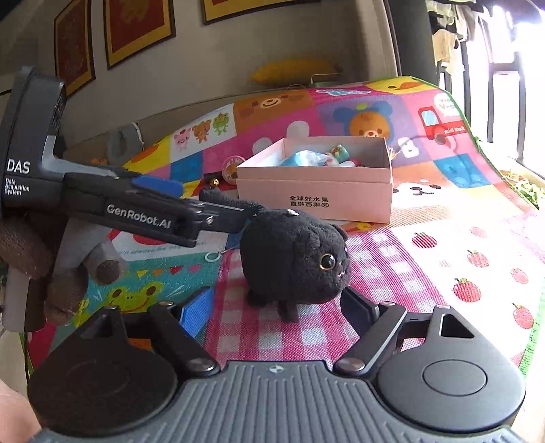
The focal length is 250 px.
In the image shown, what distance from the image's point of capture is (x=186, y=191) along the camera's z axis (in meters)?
0.485

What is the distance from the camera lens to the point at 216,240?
0.302 m

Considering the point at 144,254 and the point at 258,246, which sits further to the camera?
the point at 144,254

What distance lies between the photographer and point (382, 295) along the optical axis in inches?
7.37

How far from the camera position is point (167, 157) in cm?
60.0

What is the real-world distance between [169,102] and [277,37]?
784 millimetres

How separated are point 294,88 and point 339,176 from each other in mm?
943

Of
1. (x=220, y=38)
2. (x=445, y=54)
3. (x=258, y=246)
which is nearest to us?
(x=258, y=246)

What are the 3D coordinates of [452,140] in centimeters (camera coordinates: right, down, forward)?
(38.0, -19.2, 42.2)

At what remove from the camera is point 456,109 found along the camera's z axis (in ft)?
1.380

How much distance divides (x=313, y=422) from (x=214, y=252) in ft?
0.837

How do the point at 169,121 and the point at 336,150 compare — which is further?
the point at 169,121

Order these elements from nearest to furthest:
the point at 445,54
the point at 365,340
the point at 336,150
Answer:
the point at 365,340 < the point at 336,150 < the point at 445,54

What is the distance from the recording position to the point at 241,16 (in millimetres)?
1047

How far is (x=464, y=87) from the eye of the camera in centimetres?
225.1

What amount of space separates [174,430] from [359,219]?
288 mm

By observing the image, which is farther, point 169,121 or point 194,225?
point 169,121

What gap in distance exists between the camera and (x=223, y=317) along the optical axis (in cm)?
19.3

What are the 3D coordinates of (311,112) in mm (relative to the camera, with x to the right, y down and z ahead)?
(77, -254, 502)

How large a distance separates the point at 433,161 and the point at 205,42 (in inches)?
56.19

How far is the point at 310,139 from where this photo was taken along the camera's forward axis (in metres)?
0.450

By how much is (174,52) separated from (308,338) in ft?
5.680

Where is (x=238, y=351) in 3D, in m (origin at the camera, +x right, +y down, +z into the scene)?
(-0.026, 0.085, 0.162)
